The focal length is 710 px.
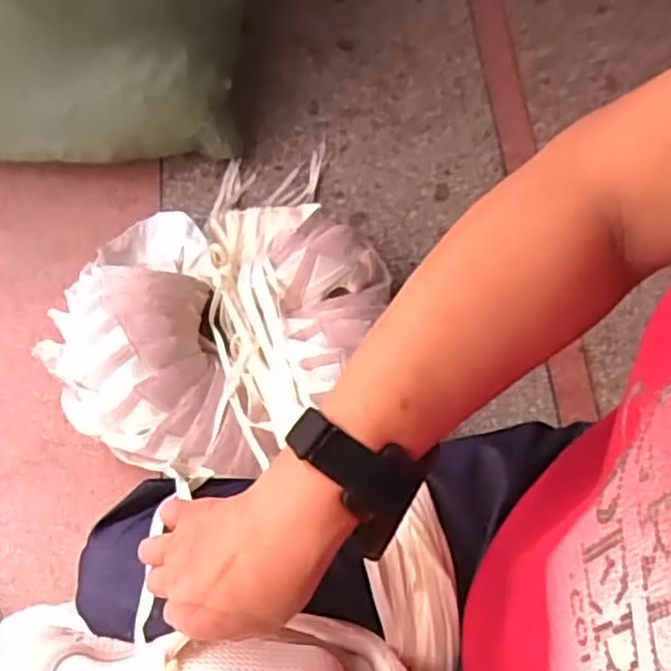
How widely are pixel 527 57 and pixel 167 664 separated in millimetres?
1238

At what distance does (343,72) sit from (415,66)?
131 millimetres

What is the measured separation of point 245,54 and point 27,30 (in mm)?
363

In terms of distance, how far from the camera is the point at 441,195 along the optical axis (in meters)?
1.166

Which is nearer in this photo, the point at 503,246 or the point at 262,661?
the point at 503,246

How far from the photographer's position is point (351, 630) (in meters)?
0.418

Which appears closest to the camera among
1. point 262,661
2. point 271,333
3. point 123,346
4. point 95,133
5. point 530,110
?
point 262,661

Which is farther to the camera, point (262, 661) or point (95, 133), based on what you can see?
point (95, 133)

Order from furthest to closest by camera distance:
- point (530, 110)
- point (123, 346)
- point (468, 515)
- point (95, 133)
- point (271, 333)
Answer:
point (530, 110)
point (95, 133)
point (271, 333)
point (123, 346)
point (468, 515)

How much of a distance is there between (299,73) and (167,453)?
2.493ft

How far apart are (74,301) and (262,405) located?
0.277 meters

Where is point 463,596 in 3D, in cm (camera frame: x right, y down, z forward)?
(7.7, 15.8, 42.0)

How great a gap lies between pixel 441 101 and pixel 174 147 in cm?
46.9

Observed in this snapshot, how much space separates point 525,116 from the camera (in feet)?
4.099

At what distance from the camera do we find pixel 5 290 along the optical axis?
101.5 centimetres

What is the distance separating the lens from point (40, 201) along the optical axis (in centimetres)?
111.6

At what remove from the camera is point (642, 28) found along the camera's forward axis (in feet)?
4.528

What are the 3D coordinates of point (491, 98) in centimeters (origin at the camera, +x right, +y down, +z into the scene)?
(24.7, -37.7, 128.5)

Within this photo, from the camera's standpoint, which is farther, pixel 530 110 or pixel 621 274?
pixel 530 110

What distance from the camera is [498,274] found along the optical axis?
0.980ft

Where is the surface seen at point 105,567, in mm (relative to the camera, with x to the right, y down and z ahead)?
(-151, 152, 437)

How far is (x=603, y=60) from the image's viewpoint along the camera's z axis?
132.5 centimetres

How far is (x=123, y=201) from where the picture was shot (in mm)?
1128
